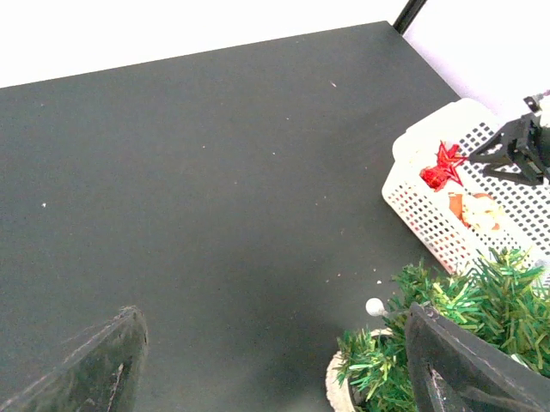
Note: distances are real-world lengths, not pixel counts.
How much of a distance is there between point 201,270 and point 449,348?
0.359m

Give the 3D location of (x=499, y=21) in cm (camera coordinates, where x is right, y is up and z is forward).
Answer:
(48.0, 39.9, 71.5)

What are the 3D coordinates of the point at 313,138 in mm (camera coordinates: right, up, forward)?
(62, 115, 564)

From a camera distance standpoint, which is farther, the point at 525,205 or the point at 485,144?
the point at 525,205

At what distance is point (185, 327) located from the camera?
1.213 ft

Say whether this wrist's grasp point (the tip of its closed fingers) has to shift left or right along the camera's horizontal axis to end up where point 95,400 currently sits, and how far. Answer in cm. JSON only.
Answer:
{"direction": "left", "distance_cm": 4.2}

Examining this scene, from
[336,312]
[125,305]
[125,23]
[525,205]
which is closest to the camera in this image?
[125,305]

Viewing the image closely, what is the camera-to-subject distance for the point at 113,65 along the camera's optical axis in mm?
506

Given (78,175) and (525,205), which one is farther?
(525,205)

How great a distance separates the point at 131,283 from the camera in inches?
14.74

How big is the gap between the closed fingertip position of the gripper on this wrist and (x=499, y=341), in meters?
0.205

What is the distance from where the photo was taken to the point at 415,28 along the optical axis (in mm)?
856

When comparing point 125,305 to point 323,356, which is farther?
point 323,356

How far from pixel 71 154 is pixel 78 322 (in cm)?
21.1

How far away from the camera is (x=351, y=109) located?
24.81 inches

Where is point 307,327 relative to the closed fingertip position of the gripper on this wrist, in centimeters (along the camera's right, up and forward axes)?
(3.7, -11.3, 31.5)

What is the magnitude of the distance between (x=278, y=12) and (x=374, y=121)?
0.865 ft

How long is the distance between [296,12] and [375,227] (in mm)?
430

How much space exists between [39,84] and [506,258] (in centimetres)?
57.0

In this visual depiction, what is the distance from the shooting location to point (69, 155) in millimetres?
422

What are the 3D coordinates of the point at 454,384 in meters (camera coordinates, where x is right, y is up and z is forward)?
(0.038, -0.038, 0.071)

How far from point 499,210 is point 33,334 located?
0.684 metres

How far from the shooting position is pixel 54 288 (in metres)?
0.349

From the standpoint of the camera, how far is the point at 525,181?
1.678 ft

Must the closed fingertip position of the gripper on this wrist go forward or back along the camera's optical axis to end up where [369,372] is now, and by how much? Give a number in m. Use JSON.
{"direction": "forward", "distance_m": 0.117}

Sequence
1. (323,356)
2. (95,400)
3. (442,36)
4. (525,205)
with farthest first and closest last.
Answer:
(442,36), (525,205), (323,356), (95,400)

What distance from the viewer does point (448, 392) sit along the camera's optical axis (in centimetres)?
7.7
